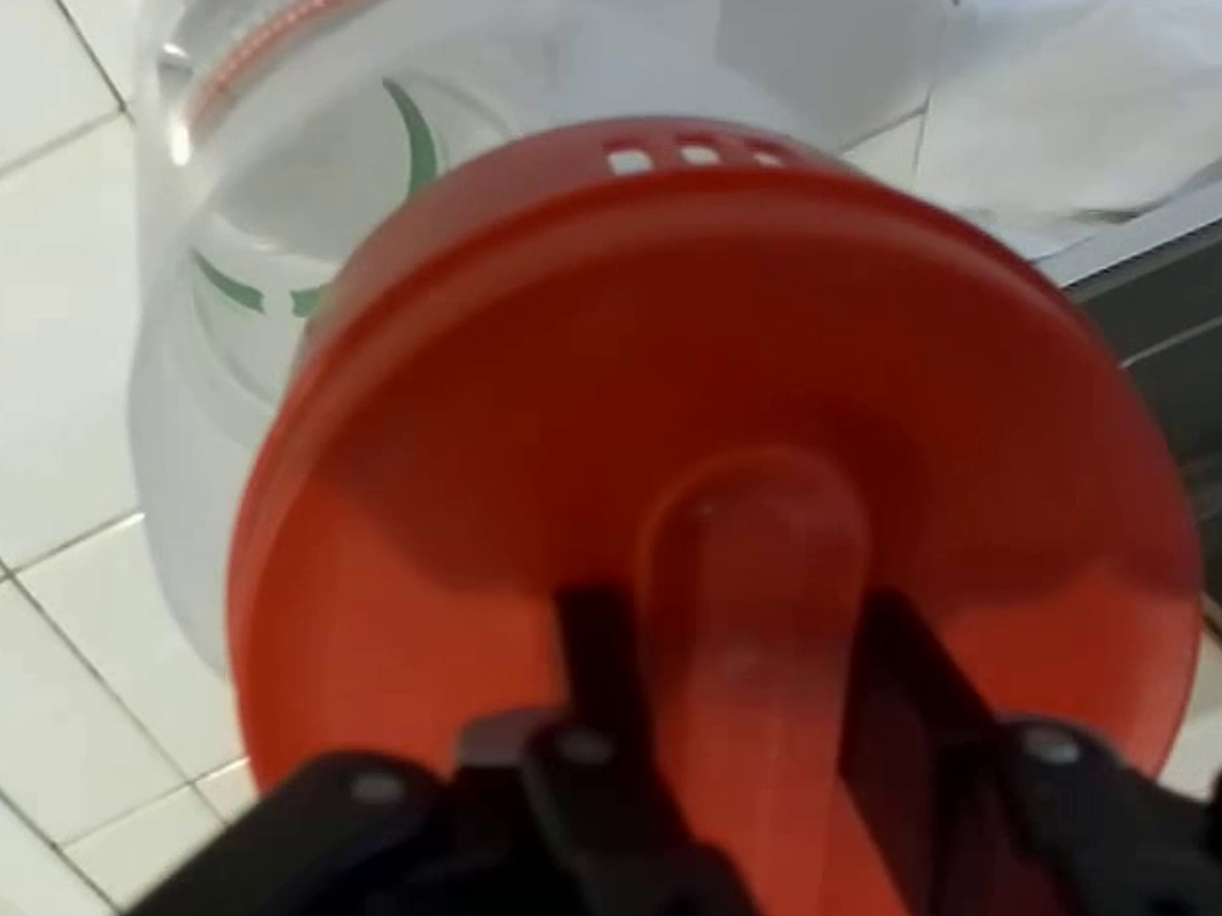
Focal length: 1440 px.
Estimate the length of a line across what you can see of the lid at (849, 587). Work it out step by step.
True size ≈ 11.3 cm
Opposite edges: (298, 370), (1178, 718)
Apparent size = sqrt((1178 - 298)^2 + (718 - 370)^2) = 946 px
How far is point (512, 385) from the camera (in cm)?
15.1
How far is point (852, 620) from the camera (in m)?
0.156
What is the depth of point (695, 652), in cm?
15.4
